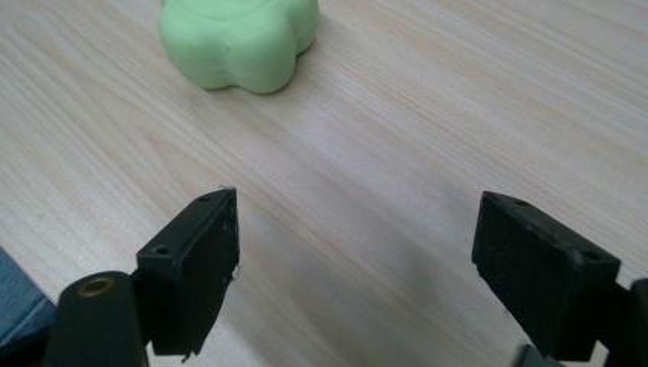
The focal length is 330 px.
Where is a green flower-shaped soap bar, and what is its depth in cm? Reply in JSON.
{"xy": [234, 42], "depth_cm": 12.0}
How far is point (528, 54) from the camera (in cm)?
15.5
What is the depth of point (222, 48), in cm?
12.2
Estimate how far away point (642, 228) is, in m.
0.129
